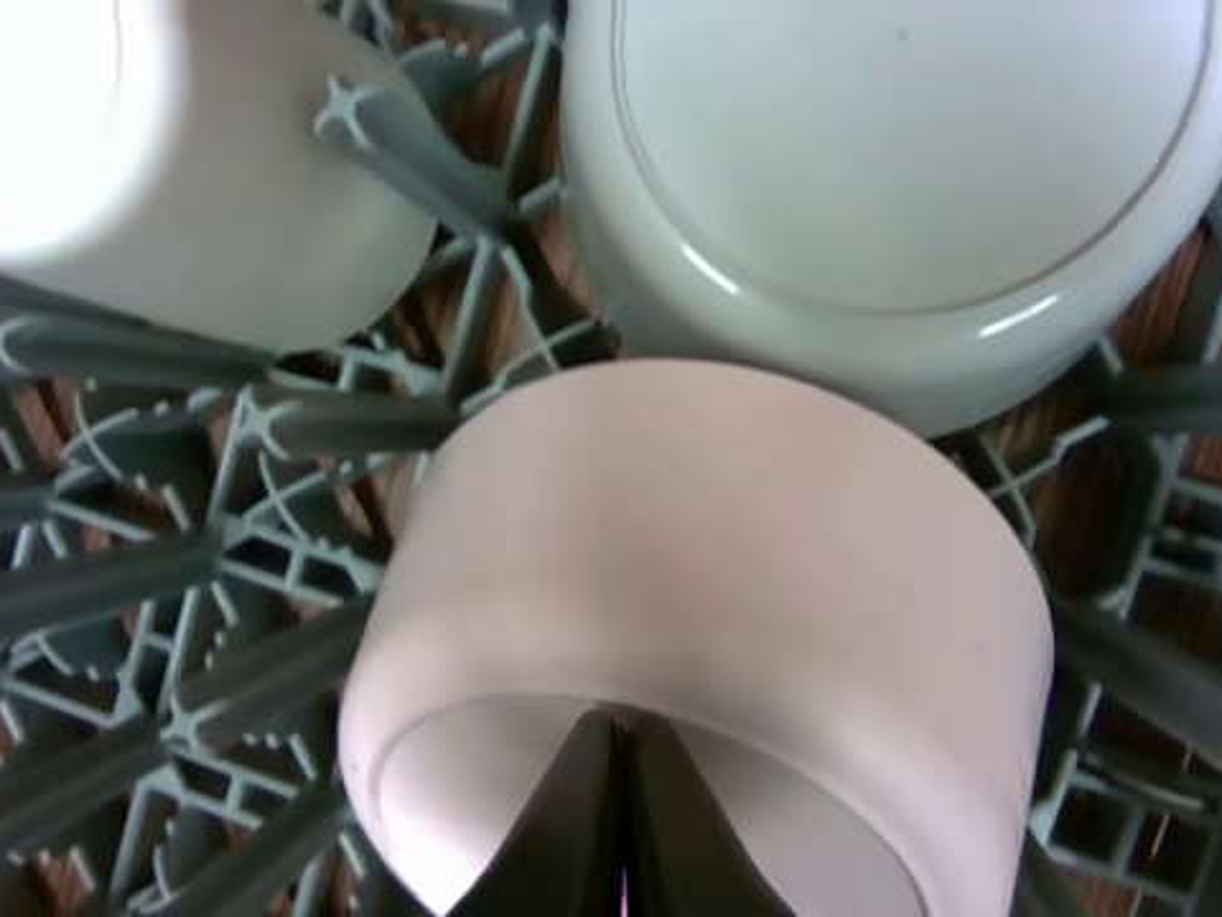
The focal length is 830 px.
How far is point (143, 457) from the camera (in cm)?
21.2
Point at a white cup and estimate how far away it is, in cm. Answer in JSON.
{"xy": [95, 128], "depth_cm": 11.1}
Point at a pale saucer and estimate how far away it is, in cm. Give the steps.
Pixel: (910, 179)
Endpoints: (576, 219), (1195, 219)
Size in pixels = 1195 - 576 = 619 px
True size ≈ 9.0 cm
Distance = focal length · true size / size in pixels = 830 · 9.0 / 619 = 12.1 cm
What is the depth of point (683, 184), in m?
0.12
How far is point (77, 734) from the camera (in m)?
0.23
